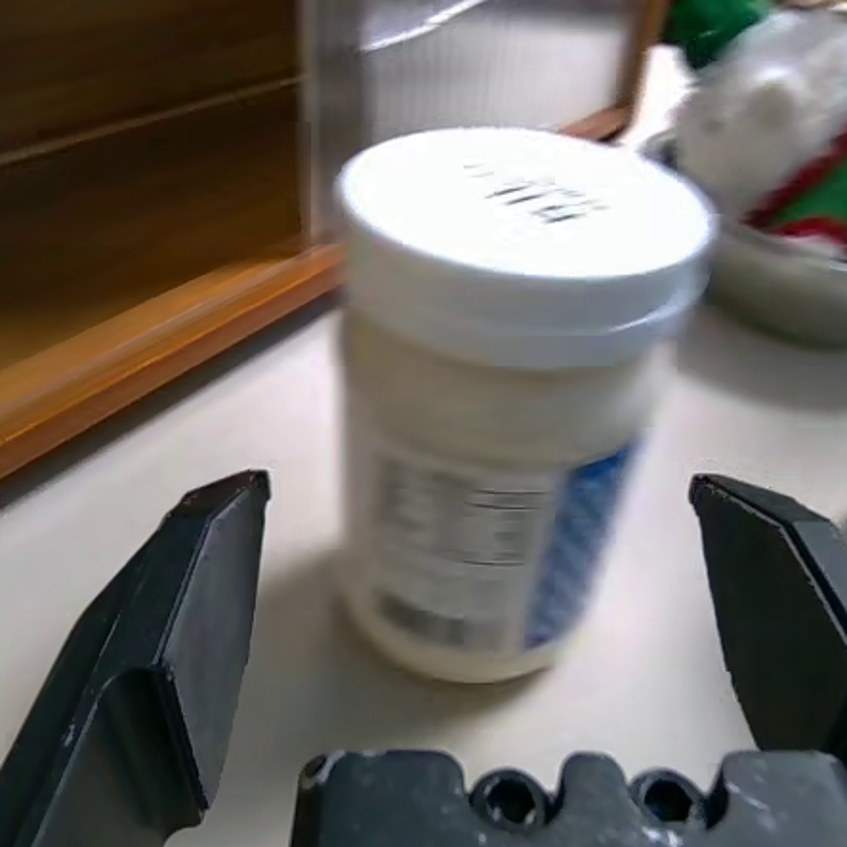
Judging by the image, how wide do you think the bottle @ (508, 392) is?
5.2 cm
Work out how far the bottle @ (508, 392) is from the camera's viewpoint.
11.3 cm
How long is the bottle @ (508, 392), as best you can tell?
10.8 cm
